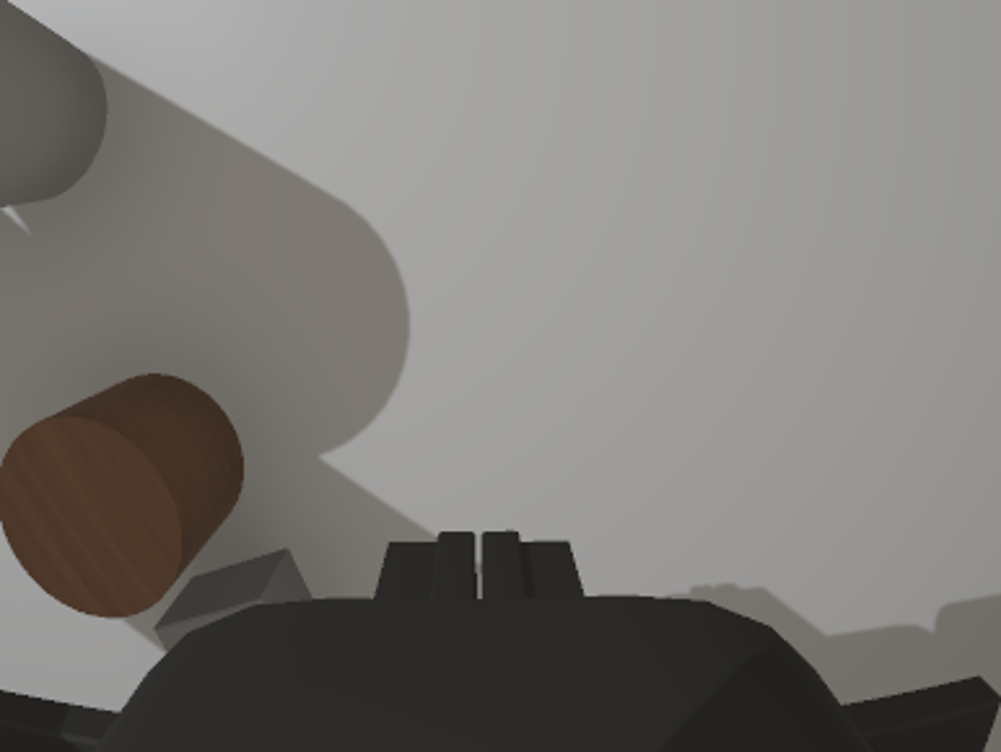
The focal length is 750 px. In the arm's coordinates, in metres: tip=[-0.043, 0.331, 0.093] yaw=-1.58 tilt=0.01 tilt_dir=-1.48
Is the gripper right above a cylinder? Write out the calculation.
Cylinder: pixel (120, 493)
Spot straight below the gripper: (476, 428)
Error right in the image ≈ -0.083 m
Error up in the image ≈ -0.002 m
Image right, in the arm's axes = (cos(yaw), sin(yaw)) = (cos(-1.58), sin(-1.58)) = (-0.009, -1.000)
Image up, in the arm's axes = (-sin(yaw), cos(yaw)) = (1.000, -0.009)
Move = error right * image right + error up * image up = -0.083 * (-0.009, -1.000) + (-0.002) * (1.000, -0.009) = (-0.001, 0.083) m
Target = tip + move = (-0.043, 0.331) + (-0.001, 0.083) = (-0.044, 0.414) m
Distance to move = sqrt((-0.001)^2 + 0.083^2) = 0.083 m
Lined up (within 0.02 m)? 0.083 >= 0.02, so no
